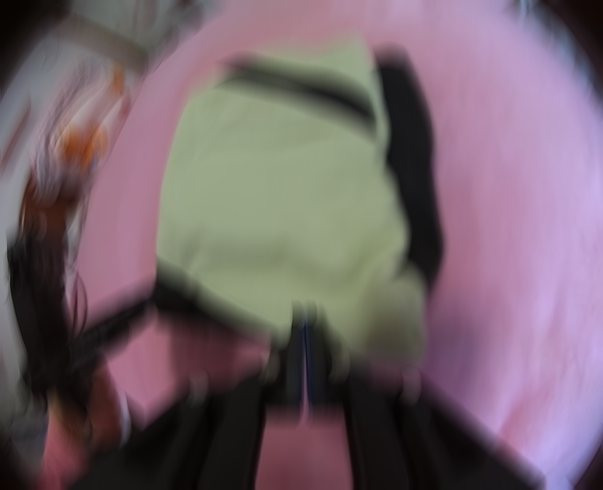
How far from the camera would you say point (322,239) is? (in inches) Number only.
5.5
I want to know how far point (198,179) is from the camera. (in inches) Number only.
7.8
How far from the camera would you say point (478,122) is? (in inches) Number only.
4.8
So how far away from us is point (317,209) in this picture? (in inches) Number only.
5.7
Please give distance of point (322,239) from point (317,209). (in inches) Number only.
0.8
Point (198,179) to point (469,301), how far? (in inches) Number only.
9.8
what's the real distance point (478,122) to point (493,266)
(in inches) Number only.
4.7
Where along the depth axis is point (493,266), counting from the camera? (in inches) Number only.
4.7
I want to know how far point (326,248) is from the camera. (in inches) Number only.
5.4
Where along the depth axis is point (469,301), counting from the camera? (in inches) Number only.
4.9
